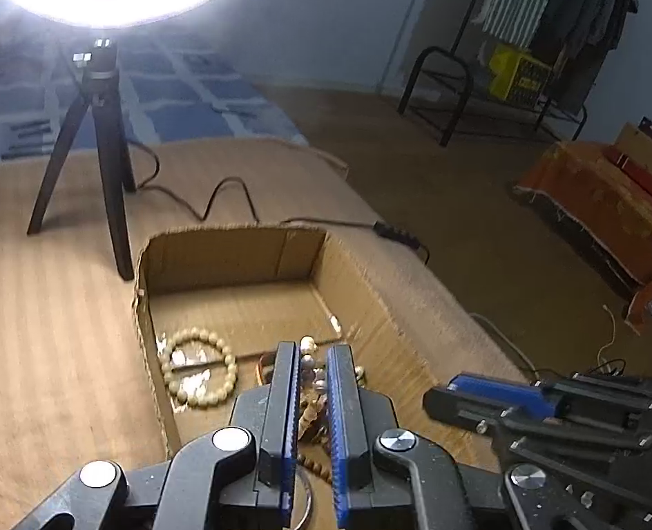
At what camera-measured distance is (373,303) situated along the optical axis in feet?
1.106

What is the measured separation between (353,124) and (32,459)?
1661 millimetres

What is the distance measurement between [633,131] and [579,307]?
910mm

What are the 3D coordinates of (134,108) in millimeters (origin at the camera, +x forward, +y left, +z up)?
(615, 314, 256)

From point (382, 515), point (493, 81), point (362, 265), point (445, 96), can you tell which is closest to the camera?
point (382, 515)

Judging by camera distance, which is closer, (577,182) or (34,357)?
(34,357)

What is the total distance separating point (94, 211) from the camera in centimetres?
39.9

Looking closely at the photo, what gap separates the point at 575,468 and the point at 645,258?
4.995 feet

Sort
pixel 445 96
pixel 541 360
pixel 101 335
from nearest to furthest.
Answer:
pixel 101 335 → pixel 541 360 → pixel 445 96

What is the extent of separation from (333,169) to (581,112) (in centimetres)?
275.5

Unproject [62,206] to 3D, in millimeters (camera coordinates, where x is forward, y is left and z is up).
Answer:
(388, 279, 59)

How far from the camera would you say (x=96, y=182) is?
0.432m

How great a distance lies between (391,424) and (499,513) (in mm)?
34

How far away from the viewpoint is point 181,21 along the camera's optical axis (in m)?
1.161

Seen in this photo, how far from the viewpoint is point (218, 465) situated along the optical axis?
0.072 m

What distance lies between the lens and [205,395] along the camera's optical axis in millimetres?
287

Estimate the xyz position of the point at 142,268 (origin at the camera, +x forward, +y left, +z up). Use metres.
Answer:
(0.296, 0.136, -0.003)

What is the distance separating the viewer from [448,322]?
434mm

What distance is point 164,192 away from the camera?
1.495ft

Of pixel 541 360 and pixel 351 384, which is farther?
pixel 541 360

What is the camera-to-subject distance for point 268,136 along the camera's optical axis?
639mm

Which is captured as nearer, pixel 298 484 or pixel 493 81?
pixel 298 484

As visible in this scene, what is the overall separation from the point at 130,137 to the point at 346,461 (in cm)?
58.4
